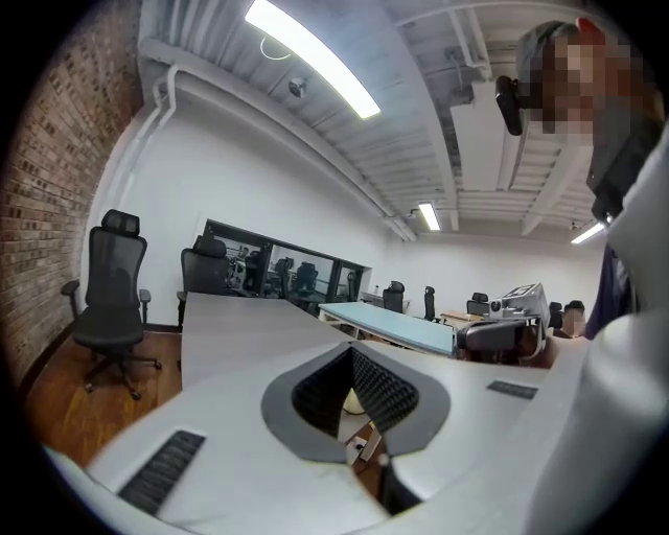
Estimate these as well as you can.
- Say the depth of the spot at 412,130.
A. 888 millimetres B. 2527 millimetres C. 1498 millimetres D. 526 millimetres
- C.
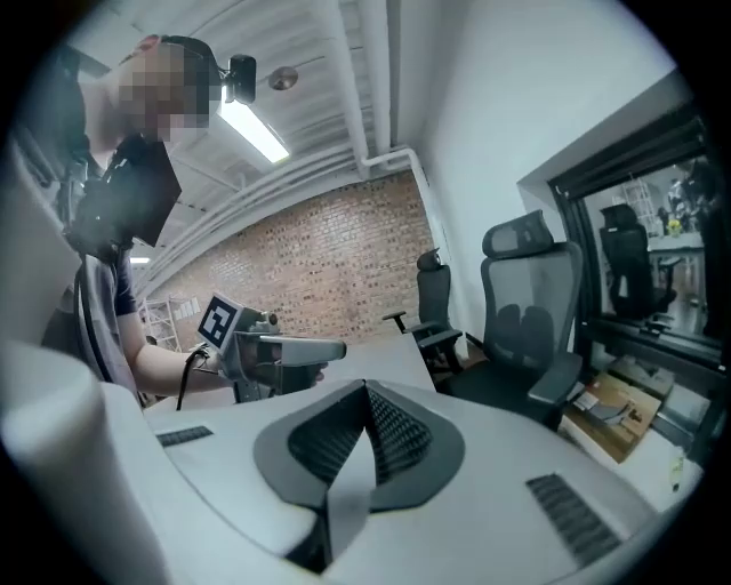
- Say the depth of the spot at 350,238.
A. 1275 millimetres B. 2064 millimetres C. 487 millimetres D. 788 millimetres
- B.
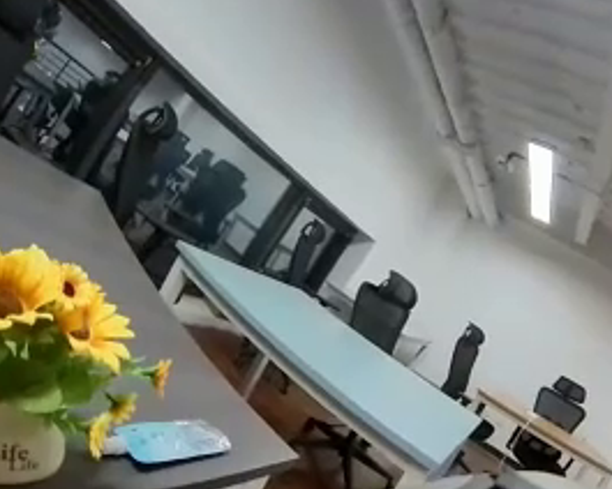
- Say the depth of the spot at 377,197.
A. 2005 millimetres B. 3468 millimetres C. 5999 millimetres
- B.
